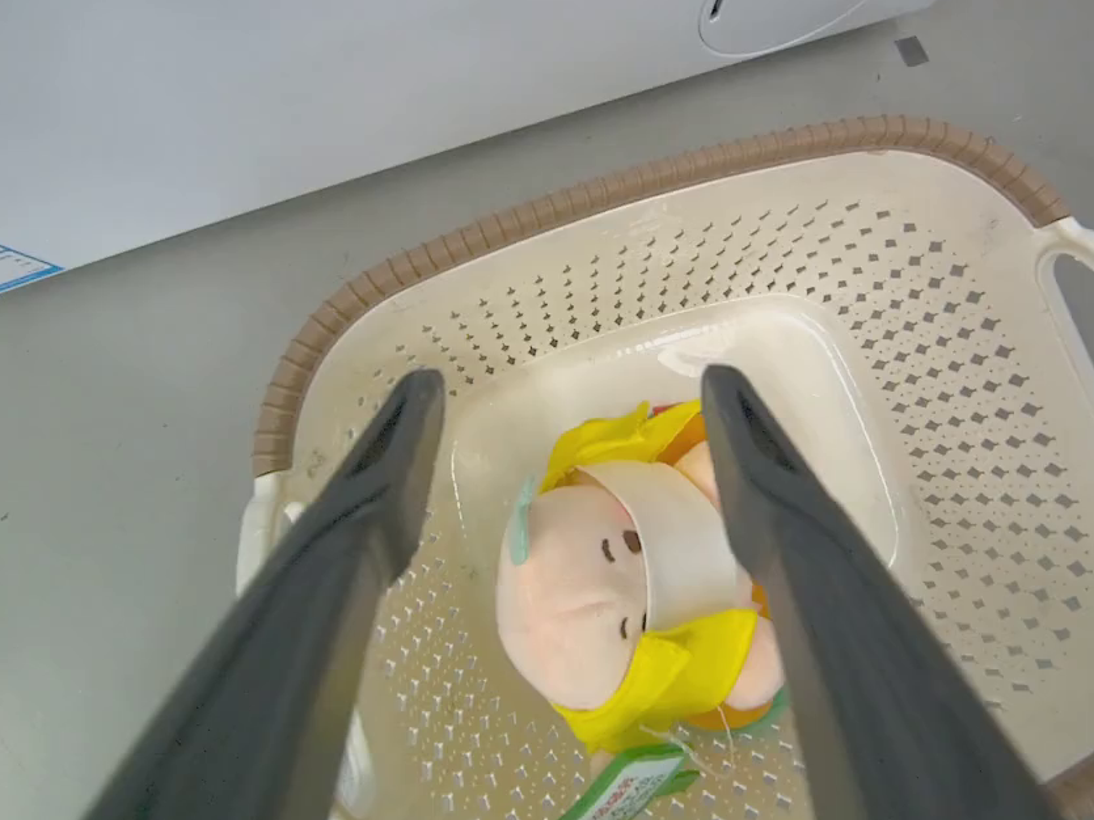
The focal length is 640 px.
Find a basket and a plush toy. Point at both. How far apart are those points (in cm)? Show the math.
Basket: at (824, 256), depth ≈ 30.1 cm
Plush toy: at (638, 635), depth ≈ 20.5 cm
Gap across the image ≈ 16.7 cm
Depth gap = 30.1 − 20.5 = 9.6 cm
Straight-line distance = √(gap across the image² + depth gap²) = √(16.7² + 9.6²) = 19.3 cm
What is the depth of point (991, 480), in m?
0.29
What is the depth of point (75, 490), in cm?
36.1
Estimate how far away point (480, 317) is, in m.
0.27
